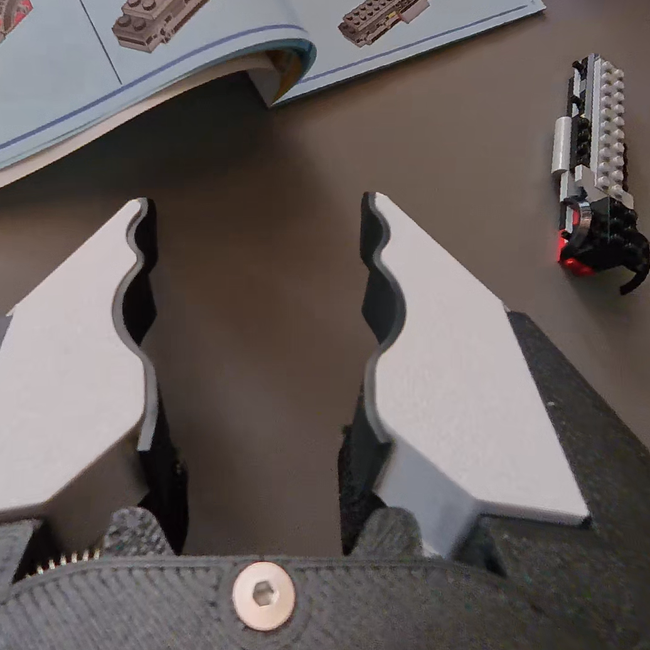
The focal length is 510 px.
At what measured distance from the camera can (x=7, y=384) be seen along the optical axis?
7.5cm

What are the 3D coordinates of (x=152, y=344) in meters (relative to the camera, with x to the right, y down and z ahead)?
(-0.049, 0.005, 0.139)

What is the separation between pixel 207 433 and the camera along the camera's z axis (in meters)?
0.14

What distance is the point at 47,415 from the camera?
0.234 ft

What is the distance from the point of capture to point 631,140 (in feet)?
0.93

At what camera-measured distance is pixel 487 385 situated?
84 millimetres

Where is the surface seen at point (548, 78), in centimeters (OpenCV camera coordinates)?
(11.3, -12.8, 26.0)

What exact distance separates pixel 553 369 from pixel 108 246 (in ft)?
0.29

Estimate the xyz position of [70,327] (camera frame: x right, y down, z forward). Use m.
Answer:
(-0.045, 0.000, 0.085)

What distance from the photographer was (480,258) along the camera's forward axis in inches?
8.24

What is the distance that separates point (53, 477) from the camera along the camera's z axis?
0.212 ft

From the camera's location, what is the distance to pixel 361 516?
15.9 centimetres

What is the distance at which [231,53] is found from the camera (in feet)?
0.41
